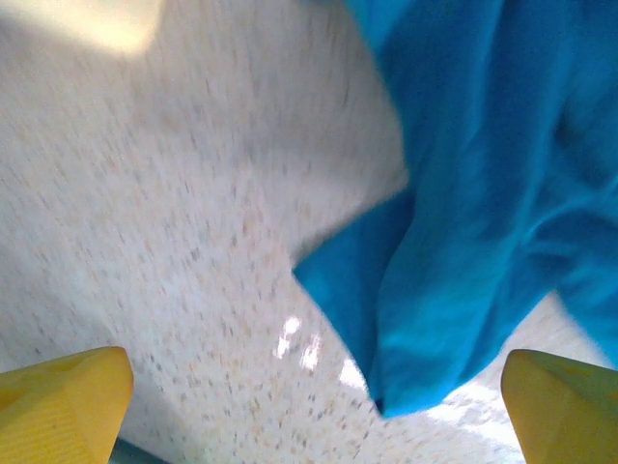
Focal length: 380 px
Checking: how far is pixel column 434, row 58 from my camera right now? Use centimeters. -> approximately 16 cm
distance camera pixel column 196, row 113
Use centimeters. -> approximately 21 cm
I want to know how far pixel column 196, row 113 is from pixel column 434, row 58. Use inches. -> approximately 5 in
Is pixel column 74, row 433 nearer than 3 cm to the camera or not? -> no
